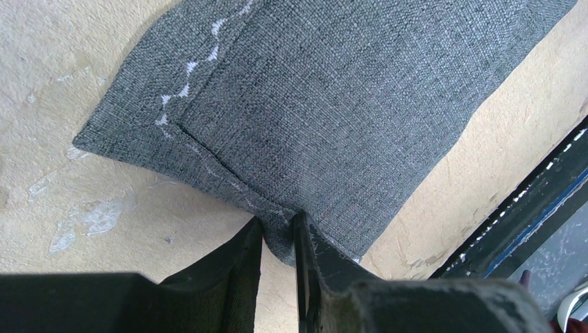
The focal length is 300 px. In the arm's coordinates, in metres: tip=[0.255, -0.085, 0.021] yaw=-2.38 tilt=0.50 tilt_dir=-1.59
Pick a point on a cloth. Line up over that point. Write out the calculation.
Cloth: at (295, 103)
Where the gripper would land: (277, 210)
Gap right in the picture ≈ 0.009 m
Gap up in the picture ≈ 0.056 m
Picture right, in the arm's axes = (cos(yaw), sin(yaw)) = (cos(-2.38), sin(-2.38)) = (-0.724, -0.690)
Picture up, in the arm's axes = (-sin(yaw), cos(yaw)) = (0.690, -0.724)
Move = gap right × picture right + gap up × picture up = 0.009 × (-0.724, -0.690) + 0.056 × (0.690, -0.724) = (0.032, -0.047) m
Goal = tip + move = (0.255, -0.085) + (0.032, -0.047) = (0.287, -0.132) m
Distance to move = √(0.032² + (-0.047)²) = 0.057 m
Lined up before moving (within 0.02 m)? 0.057 ≥ 0.02, so no
